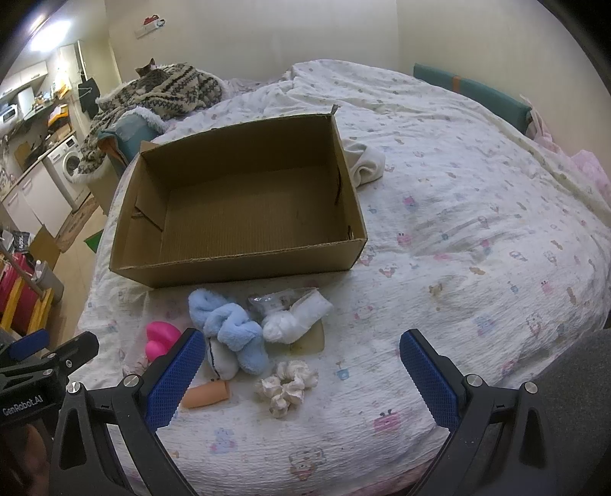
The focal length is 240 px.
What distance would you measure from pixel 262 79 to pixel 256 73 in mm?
73

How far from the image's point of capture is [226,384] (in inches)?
7.75

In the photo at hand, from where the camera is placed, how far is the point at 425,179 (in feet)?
1.201

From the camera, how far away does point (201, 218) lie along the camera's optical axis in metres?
0.330

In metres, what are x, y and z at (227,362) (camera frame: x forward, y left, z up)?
(0.189, 0.068, -0.087)

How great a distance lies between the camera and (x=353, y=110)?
2.254ft

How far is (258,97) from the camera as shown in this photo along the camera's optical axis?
2.758 ft

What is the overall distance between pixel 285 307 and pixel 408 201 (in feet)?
0.869

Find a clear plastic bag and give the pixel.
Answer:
[279, 300]

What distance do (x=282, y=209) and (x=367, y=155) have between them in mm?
168

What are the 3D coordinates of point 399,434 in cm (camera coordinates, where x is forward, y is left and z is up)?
(14.3, -7.8, -13.9)

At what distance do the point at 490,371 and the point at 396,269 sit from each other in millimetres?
166

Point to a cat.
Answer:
[151, 78]

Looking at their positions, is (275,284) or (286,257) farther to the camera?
(275,284)

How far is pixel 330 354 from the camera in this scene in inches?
8.28

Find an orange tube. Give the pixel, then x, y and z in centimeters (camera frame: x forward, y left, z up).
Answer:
(206, 395), at (18.4, 9.2, -12.4)

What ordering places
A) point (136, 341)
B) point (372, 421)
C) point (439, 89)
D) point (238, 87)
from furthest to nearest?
point (238, 87), point (439, 89), point (136, 341), point (372, 421)

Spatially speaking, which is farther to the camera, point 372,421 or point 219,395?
point 219,395

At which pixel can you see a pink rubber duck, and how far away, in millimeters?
(160, 338), 209 millimeters

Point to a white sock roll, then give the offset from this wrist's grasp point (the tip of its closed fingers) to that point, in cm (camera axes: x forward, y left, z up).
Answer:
[296, 319], offset (7.4, 0.7, -1.1)

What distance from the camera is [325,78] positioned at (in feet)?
3.312

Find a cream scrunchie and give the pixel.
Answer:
(286, 385)

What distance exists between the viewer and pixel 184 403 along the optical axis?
0.588ft
